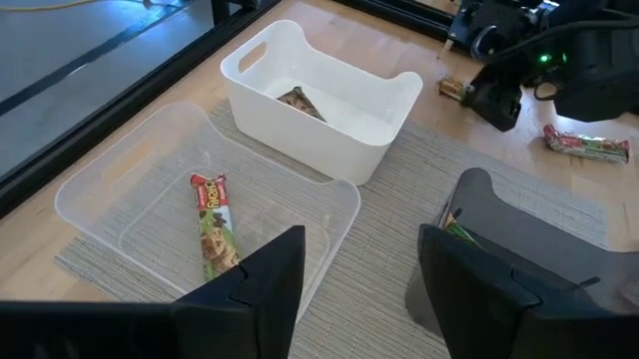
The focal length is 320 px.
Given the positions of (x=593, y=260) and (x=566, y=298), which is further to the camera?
(x=593, y=260)

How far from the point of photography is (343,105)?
44.0 cm

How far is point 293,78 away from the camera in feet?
1.472

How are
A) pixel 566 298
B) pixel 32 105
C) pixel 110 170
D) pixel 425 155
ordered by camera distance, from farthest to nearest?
pixel 32 105, pixel 425 155, pixel 110 170, pixel 566 298

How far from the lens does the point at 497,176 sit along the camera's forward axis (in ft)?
1.358

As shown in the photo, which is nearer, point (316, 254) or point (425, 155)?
point (316, 254)

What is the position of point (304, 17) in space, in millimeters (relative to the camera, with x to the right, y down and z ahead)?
(-32, -294, 569)

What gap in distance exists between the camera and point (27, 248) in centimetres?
28.0

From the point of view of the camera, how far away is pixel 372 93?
1.346ft

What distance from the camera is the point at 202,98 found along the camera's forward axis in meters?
0.415

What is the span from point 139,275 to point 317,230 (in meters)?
0.166

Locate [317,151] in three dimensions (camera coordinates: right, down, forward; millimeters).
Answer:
(-6, -34, 342)

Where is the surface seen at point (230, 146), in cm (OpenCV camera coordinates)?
(-10.8, -4.3, 37.7)

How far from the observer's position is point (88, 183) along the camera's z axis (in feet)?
0.811

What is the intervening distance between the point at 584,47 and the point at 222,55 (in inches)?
16.98

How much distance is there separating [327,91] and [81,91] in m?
1.604

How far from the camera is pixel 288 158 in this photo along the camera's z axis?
1.241ft

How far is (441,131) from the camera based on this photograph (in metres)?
0.448

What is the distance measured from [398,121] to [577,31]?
7.32 inches

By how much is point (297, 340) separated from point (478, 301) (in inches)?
9.22

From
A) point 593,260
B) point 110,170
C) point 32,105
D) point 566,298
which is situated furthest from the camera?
point 32,105

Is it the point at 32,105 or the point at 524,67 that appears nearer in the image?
the point at 524,67

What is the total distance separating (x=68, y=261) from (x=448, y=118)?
475mm
